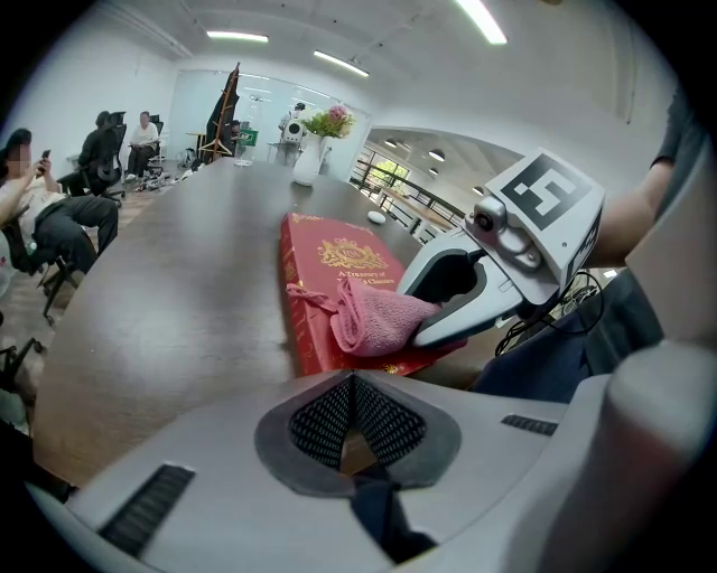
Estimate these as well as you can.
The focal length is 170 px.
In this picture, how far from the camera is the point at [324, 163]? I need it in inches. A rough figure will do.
about 156 in
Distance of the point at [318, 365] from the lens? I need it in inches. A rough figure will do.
about 4 in
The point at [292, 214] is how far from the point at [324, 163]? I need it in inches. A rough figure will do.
about 195 in
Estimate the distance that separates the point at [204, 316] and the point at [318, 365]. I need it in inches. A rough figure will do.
about 5 in
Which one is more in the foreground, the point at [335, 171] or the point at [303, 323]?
the point at [303, 323]
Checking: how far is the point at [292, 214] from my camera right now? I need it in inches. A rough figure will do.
about 10 in
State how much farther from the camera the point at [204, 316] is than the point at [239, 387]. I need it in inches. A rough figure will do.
about 1 in
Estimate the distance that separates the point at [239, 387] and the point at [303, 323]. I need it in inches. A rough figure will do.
about 3 in
